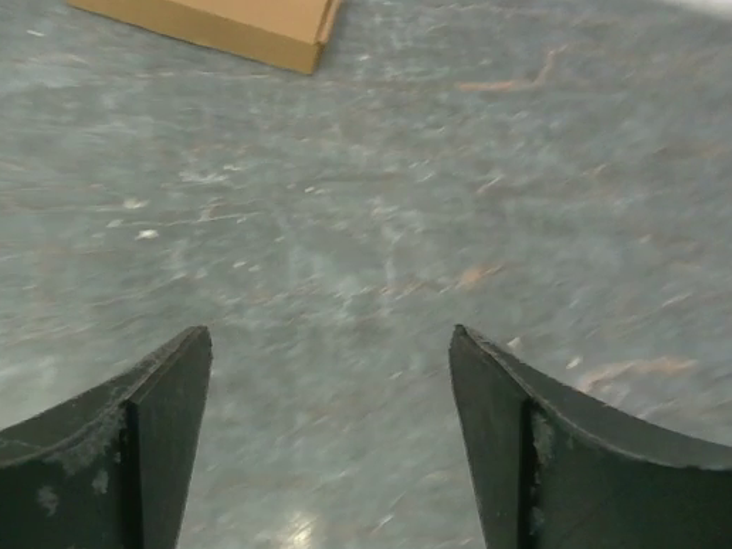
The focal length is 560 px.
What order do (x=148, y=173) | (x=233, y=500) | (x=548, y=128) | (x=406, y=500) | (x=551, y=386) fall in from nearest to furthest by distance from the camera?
1. (x=551, y=386)
2. (x=233, y=500)
3. (x=406, y=500)
4. (x=148, y=173)
5. (x=548, y=128)

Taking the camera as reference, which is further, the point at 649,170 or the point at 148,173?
the point at 649,170

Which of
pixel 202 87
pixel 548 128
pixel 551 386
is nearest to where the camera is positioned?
pixel 551 386

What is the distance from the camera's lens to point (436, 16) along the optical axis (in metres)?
0.485

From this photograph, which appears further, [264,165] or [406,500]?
[264,165]

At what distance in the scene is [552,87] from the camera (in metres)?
0.489

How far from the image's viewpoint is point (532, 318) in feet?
1.351

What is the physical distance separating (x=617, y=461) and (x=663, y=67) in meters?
0.566

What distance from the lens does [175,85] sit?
406 millimetres

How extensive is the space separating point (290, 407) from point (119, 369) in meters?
0.109

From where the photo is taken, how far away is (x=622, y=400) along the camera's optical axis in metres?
0.407

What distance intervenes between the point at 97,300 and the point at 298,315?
130 millimetres

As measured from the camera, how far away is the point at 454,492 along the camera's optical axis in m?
0.359

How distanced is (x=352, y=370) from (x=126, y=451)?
0.281m

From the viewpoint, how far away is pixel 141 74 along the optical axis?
0.403 m

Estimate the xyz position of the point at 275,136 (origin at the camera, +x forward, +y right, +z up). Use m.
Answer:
(0.412, -0.068, 0.103)

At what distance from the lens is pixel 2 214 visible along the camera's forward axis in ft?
1.142

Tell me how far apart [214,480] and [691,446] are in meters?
0.304

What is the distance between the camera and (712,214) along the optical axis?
1.584ft

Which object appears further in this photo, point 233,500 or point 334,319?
point 334,319

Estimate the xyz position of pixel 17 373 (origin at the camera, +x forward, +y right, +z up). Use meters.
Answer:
(0.321, -0.210, -0.060)

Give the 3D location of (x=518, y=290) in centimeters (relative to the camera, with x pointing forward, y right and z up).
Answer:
(41.7, 11.2, -1.2)

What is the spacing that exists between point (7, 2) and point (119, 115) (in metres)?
0.128
